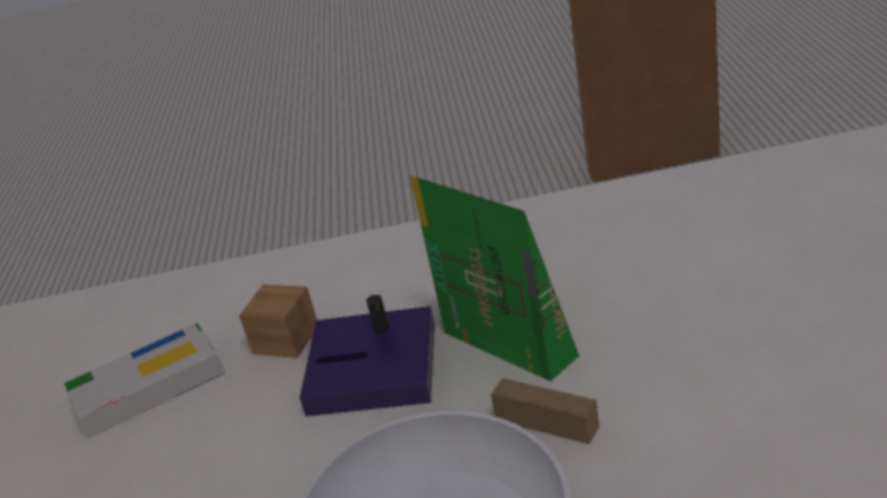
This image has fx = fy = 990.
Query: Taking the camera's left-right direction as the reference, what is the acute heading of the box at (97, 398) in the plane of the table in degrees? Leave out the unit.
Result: 30
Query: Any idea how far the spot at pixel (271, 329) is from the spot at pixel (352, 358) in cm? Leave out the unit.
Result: 6.1
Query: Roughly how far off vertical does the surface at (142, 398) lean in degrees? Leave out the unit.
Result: 1
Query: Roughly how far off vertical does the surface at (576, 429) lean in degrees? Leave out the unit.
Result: 0
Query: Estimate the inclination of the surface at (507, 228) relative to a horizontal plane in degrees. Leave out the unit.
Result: 90
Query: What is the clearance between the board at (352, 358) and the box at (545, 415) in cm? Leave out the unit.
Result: 4.4
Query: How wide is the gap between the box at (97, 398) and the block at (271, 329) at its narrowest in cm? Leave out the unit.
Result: 2.2
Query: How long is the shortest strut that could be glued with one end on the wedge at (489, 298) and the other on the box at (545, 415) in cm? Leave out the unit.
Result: 2.6
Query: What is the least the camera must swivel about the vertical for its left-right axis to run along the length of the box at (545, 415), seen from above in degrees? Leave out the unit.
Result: 29
